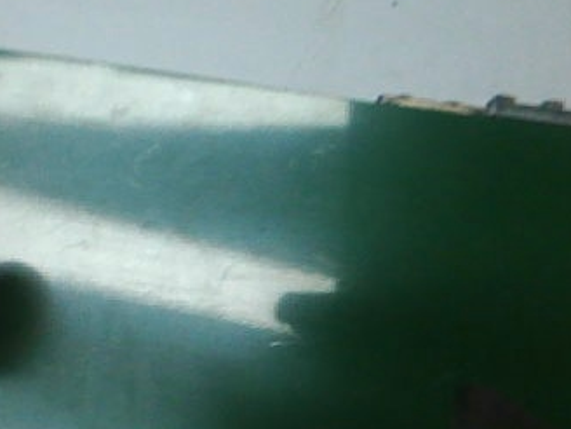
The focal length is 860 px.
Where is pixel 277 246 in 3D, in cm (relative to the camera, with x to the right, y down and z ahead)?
(-0.3, 1.0, 27.5)

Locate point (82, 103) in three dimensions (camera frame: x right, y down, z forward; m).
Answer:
(-0.068, -0.037, 0.282)

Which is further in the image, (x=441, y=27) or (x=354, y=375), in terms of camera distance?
(x=441, y=27)

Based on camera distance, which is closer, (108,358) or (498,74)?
(108,358)

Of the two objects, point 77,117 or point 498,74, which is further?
point 498,74

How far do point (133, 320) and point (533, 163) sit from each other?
13.3 cm

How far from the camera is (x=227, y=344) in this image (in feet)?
0.89

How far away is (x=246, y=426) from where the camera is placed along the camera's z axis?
26.8 centimetres

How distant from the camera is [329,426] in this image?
10.50 inches

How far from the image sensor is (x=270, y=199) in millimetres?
276

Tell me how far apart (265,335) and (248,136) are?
64 mm

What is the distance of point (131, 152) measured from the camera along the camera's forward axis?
0.28 metres

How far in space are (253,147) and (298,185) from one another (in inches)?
0.76

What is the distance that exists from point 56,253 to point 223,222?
0.06 m

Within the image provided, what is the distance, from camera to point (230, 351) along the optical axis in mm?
271

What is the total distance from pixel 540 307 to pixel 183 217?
0.11 m

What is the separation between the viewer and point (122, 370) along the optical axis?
272 mm

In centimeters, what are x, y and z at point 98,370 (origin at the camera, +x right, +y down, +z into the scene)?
(-6.0, 5.1, 27.2)

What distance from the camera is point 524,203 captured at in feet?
0.89

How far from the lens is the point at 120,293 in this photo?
0.901ft

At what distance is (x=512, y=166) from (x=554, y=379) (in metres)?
0.06
